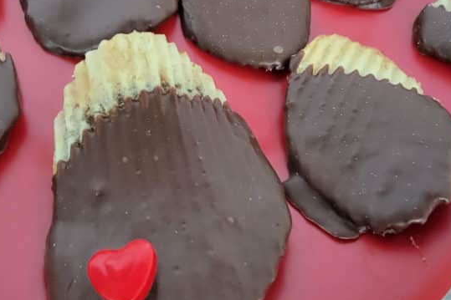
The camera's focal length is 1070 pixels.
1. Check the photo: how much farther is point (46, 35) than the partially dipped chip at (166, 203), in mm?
33 millimeters.
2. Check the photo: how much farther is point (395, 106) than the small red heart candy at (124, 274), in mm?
35 millimeters.
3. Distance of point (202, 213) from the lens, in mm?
200 millimeters.
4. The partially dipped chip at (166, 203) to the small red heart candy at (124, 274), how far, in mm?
18 millimeters.
